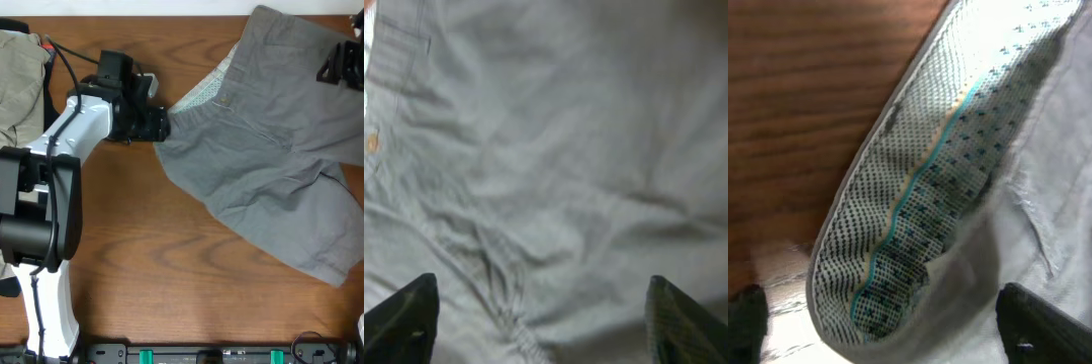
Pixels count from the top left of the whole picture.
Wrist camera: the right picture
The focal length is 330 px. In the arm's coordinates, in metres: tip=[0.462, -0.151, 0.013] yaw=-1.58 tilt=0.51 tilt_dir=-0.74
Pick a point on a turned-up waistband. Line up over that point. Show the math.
Turned-up waistband: at (910, 204)
Where the gripper would land: (861, 278)
Error right in the image ≈ 0.018 m
Error up in the image ≈ 0.024 m
Image right, in the arm's axes = (cos(yaw), sin(yaw)) = (cos(-1.58), sin(-1.58)) = (-0.009, -1.000)
Image up, in the arm's axes = (-sin(yaw), cos(yaw)) = (1.000, -0.009)
Move = error right * image right + error up * image up = 0.018 * (-0.009, -1.000) + 0.024 * (1.000, -0.009) = (0.024, -0.018) m
New position = tip + move = (0.462, -0.151) + (0.024, -0.018) = (0.486, -0.169) m
Length of the move = sqrt(0.024^2 + (-0.018)^2) = 0.030 m
Lined up before moving (within 0.02 m)? 0.030 >= 0.02, so no
